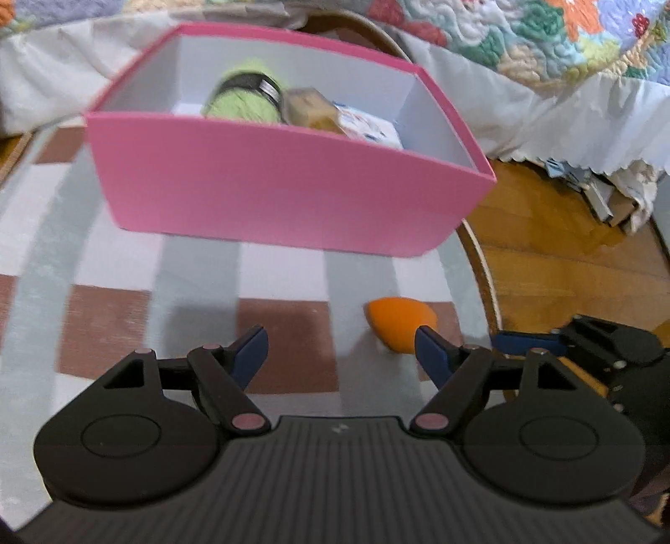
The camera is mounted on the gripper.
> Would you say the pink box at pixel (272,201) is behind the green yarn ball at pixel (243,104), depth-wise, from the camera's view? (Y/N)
N
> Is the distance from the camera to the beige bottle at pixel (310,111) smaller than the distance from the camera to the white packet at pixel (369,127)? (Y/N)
Y
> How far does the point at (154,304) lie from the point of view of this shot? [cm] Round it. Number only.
19
